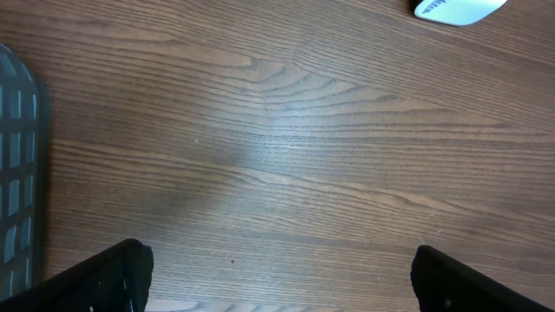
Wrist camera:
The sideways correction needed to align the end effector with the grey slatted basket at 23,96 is 20 centimetres left.
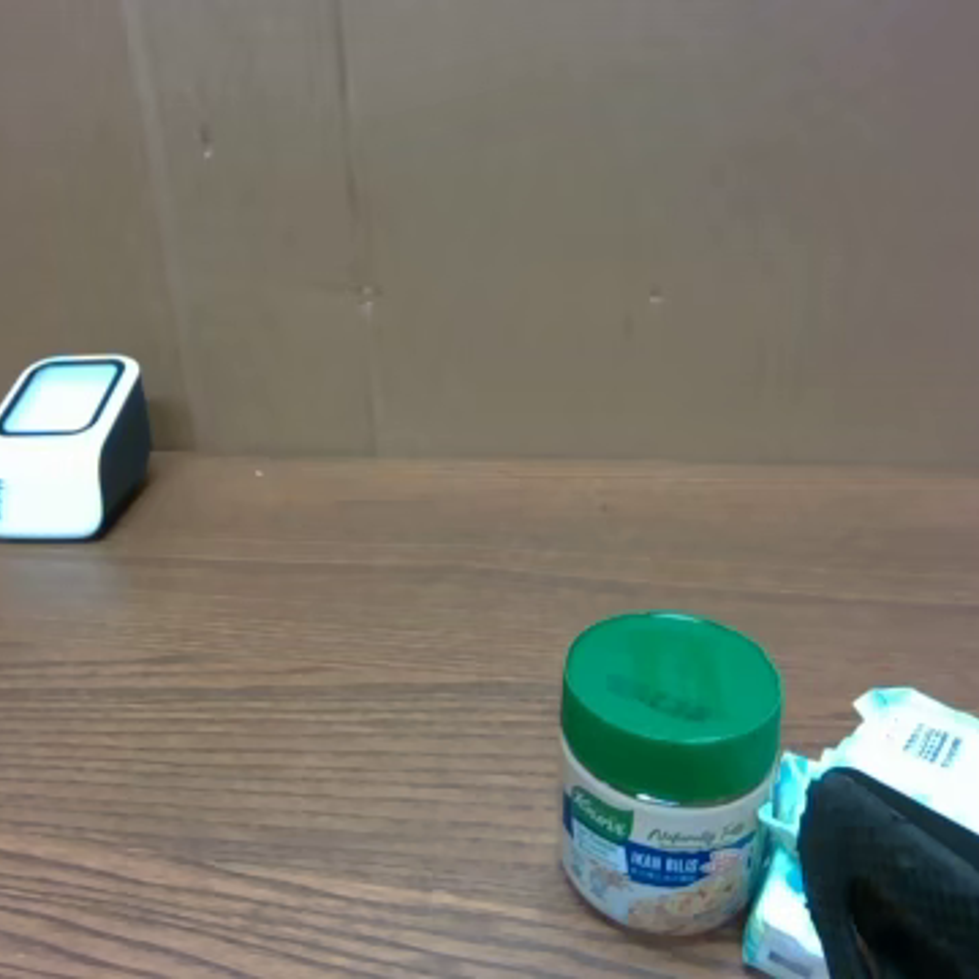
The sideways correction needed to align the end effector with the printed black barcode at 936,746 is 17 centimetres right.
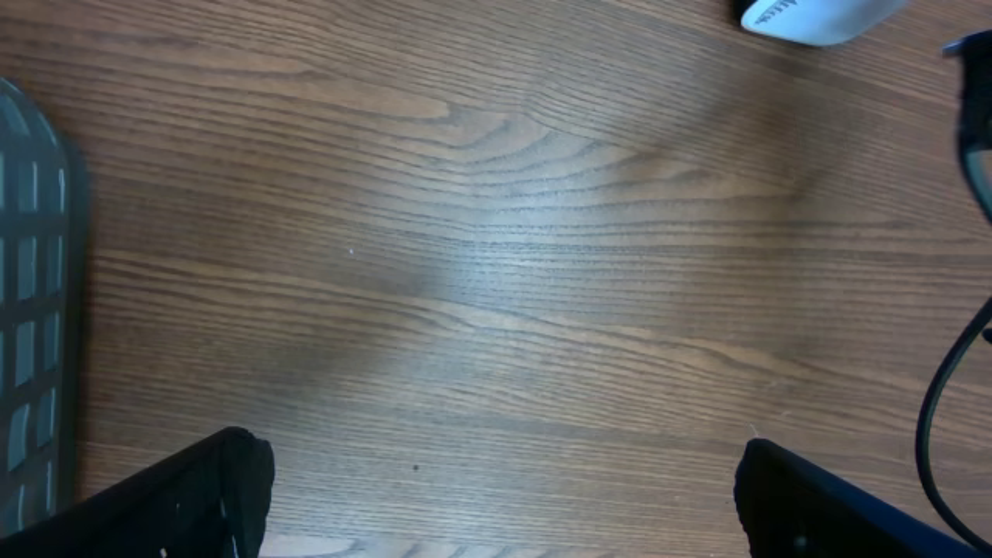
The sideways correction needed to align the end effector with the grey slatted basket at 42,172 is 20 centimetres left.
